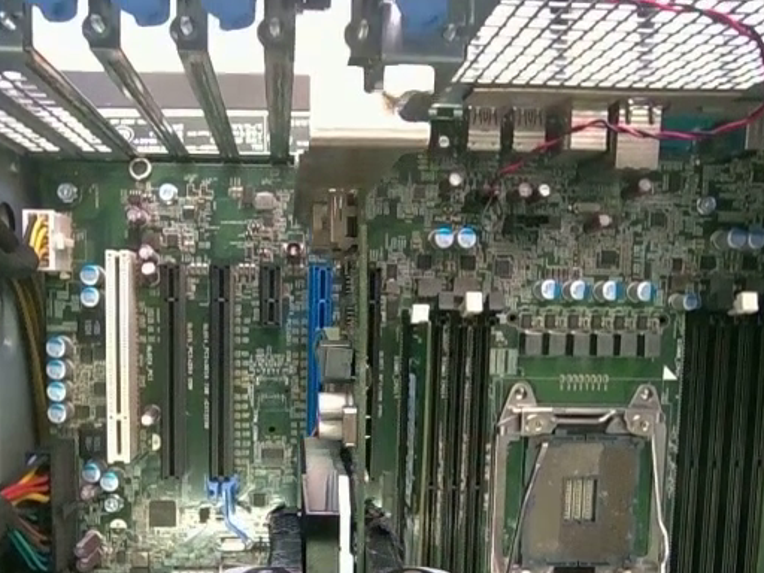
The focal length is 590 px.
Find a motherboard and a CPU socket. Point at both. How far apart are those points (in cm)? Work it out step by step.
Motherboard: pixel (224, 249), depth ≈ 24.5 cm
CPU socket: pixel (579, 497), depth ≈ 25.7 cm
Difference across the image ≈ 18.8 cm
Depth difference = 25.7 - 24.5 = 1.2 cm
Total distance = √(difference across the image² + depth difference²) = √(18.8² + 1.2²) = 18.8 cm
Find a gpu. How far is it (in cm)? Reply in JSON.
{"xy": [327, 497], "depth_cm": 13.5}
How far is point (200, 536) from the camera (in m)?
0.254
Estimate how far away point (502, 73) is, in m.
0.198
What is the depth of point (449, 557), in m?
0.256
